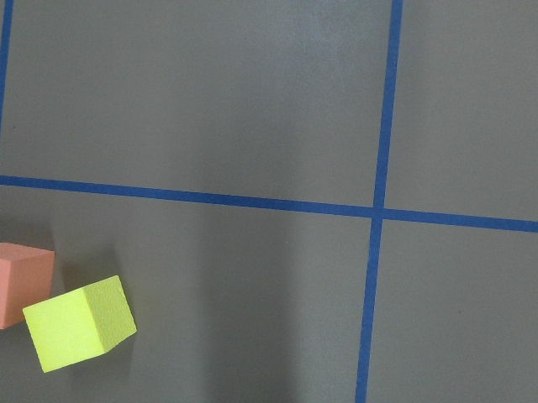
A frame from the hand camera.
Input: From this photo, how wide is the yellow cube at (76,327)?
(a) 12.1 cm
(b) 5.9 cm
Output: (b)
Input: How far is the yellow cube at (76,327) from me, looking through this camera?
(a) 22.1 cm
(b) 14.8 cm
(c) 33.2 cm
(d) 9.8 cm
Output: (c)
